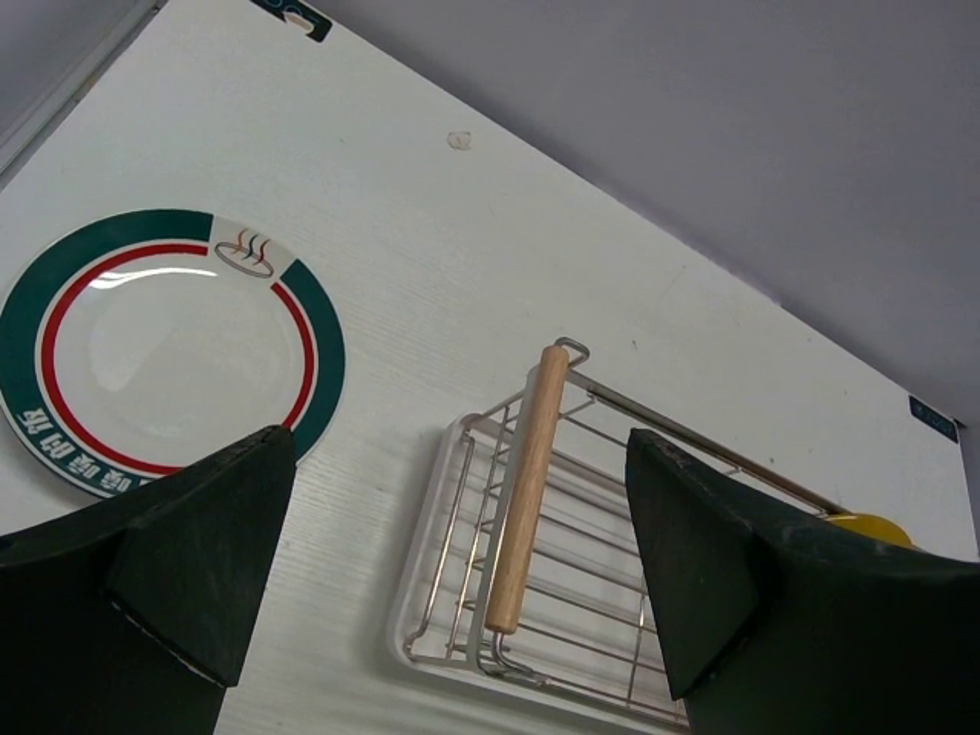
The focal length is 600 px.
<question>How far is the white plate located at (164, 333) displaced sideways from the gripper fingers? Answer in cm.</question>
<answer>Left: 20.1 cm.</answer>
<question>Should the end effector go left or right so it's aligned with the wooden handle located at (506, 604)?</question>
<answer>Right.</answer>
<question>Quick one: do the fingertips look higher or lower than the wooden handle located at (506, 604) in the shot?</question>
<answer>Higher.</answer>
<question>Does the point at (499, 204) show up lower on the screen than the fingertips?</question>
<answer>No.</answer>
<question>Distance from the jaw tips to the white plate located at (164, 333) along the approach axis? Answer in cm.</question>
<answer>18.3 cm.</answer>
